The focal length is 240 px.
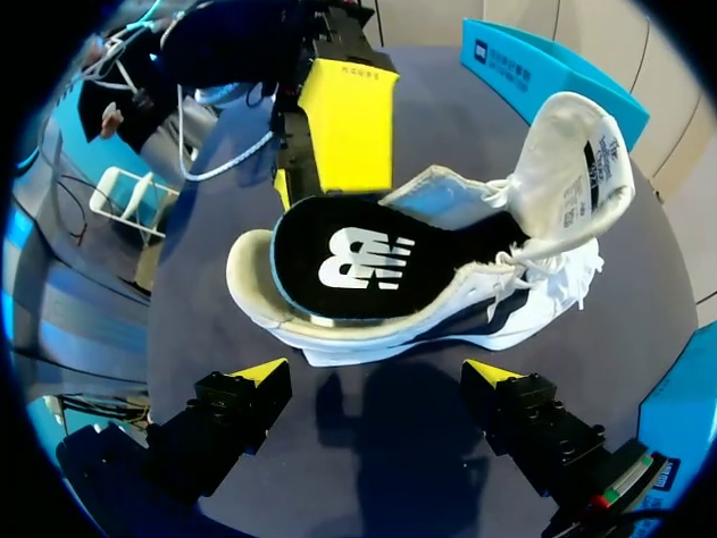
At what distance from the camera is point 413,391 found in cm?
17.1

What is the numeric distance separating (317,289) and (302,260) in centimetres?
1.5

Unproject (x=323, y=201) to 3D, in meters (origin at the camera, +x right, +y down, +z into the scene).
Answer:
(-0.017, -0.032, 0.109)

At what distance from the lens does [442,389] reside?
166 mm

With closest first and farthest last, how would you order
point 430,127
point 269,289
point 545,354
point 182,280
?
1. point 269,289
2. point 545,354
3. point 182,280
4. point 430,127

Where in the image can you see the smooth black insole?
(348,258)

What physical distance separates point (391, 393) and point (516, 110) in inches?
18.67

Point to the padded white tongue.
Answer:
[572,151]

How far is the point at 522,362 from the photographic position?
0.519 ft

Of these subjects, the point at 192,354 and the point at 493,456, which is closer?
the point at 493,456

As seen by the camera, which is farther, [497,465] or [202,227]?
[202,227]

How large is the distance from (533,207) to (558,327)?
144 millimetres

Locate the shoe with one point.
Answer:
(497, 304)

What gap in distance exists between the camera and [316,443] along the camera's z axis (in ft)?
0.541

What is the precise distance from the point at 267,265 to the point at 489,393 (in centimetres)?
11.6

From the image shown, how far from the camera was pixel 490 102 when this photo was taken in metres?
0.305

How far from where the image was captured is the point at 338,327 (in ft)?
0.398

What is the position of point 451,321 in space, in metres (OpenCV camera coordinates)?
(0.049, 0.028, 0.118)

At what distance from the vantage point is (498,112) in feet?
0.949

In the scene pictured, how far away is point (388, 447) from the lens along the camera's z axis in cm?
15.5
